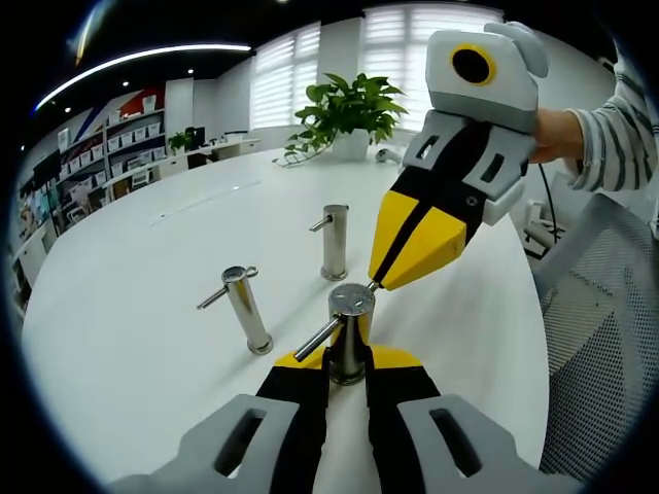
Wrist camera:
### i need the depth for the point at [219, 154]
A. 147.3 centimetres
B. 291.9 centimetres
B

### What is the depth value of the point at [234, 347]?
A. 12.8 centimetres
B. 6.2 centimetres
A

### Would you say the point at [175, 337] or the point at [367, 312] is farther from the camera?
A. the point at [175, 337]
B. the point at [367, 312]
A

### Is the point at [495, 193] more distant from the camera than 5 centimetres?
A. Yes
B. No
A

